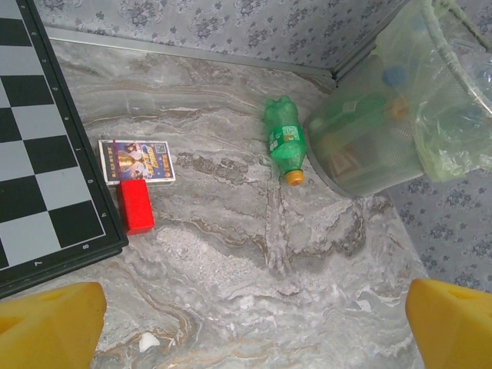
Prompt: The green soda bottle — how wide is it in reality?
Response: My estimate is 2.3 in.

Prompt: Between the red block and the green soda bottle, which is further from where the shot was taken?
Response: The green soda bottle is the farther one.

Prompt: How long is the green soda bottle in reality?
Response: That's around 6.1 in.

